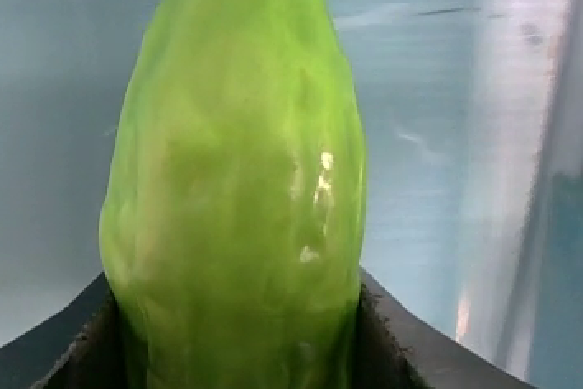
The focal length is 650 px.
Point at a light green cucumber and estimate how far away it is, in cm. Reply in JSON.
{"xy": [234, 224], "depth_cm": 10.0}
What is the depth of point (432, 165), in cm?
17.3
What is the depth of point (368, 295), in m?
0.116
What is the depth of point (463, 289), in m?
0.191
